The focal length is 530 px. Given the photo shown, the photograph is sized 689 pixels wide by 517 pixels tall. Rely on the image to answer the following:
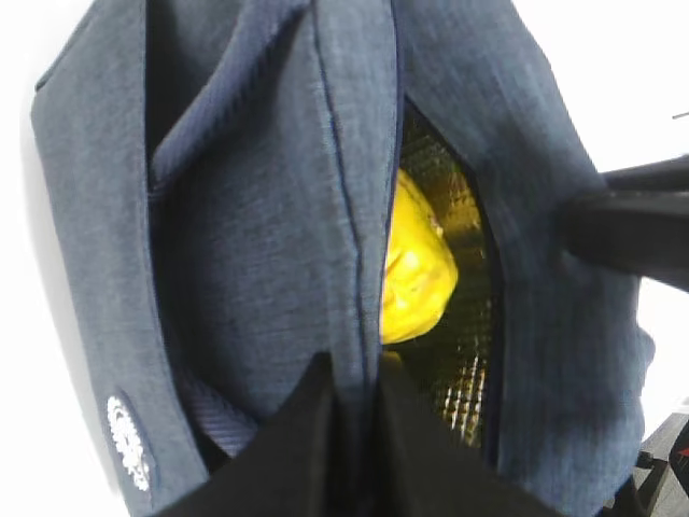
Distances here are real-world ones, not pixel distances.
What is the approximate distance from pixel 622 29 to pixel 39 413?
0.687 m

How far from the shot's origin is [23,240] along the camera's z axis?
246 millimetres

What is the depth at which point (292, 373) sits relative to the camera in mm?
123

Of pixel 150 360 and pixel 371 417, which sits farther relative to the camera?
pixel 150 360

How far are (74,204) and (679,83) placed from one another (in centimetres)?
77.8

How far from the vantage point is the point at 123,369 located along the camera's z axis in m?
0.177

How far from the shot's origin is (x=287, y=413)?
0.089 meters

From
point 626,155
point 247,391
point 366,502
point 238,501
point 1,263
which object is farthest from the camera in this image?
point 626,155

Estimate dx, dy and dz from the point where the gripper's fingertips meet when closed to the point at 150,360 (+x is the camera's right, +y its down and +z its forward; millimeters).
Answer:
(-60, 0, 39)

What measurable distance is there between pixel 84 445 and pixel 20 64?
186 mm

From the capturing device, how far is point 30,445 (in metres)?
0.238

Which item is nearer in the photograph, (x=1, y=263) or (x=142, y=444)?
(x=142, y=444)

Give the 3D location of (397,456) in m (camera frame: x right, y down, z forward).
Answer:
(0.008, 0.032, 0.080)

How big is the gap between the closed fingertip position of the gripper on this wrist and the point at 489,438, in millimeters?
82

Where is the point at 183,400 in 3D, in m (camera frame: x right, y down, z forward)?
(-0.045, 0.045, 0.150)

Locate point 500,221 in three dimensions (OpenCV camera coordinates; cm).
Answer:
(5.5, -0.7, 18.8)

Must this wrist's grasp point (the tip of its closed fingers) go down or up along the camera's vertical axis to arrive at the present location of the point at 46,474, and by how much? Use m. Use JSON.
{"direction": "down", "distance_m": 0.070}

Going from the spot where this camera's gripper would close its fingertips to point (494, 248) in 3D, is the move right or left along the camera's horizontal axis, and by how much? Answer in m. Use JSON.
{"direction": "right", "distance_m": 0.052}

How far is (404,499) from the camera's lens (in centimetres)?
7.0

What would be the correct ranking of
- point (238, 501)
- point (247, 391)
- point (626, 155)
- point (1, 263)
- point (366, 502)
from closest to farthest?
point (238, 501) → point (366, 502) → point (247, 391) → point (1, 263) → point (626, 155)

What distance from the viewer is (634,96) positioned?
24.71 inches

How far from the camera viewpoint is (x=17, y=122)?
253mm

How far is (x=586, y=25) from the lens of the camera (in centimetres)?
58.0

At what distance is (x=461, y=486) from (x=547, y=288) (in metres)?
0.125

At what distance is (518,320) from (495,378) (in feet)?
0.071

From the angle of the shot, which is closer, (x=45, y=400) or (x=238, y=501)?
(x=238, y=501)
